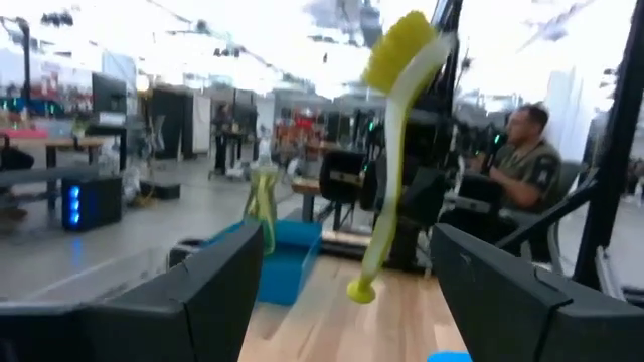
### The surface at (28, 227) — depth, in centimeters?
296.9 cm

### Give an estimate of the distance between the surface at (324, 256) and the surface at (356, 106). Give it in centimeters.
436.4 cm

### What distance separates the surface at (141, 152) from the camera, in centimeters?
440.2 cm

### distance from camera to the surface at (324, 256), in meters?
0.765 m

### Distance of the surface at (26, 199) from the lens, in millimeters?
3089 mm

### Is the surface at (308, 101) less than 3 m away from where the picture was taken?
no

